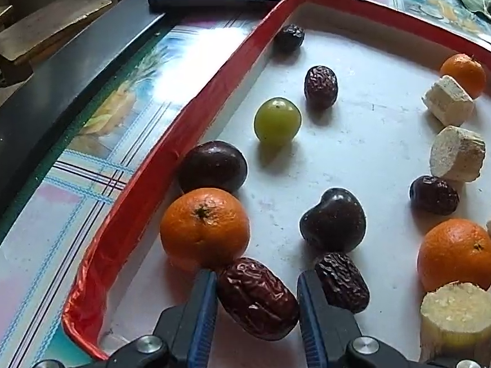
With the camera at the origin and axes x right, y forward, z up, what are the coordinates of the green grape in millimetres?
10, 167, 34
